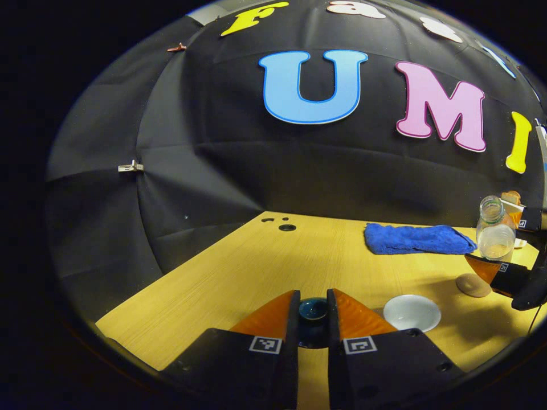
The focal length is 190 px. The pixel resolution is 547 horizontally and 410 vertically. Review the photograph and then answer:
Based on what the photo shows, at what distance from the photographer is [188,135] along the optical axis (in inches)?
24.00

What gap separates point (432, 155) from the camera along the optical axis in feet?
1.196

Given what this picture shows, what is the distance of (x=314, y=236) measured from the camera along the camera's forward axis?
1.625 ft

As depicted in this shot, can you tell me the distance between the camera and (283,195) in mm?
633

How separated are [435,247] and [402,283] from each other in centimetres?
18.4

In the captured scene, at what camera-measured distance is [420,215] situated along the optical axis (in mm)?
460

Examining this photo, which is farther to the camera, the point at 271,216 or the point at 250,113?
the point at 271,216

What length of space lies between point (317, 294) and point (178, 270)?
0.931ft

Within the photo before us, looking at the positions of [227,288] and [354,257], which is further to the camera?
[354,257]

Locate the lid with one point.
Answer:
(312, 310)

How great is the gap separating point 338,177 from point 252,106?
0.384 metres

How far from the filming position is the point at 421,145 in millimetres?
369

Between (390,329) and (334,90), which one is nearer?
(390,329)

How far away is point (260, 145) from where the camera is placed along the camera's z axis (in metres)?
0.568

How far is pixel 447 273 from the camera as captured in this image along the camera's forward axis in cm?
22.1

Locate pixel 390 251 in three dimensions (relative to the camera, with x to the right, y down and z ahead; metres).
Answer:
(0.268, 0.127, 0.349)

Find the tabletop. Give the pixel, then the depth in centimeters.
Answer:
(264, 267), 35.0 centimeters

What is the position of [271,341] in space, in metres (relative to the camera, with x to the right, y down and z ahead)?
(-0.006, 0.075, 0.066)

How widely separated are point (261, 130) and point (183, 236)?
538 millimetres
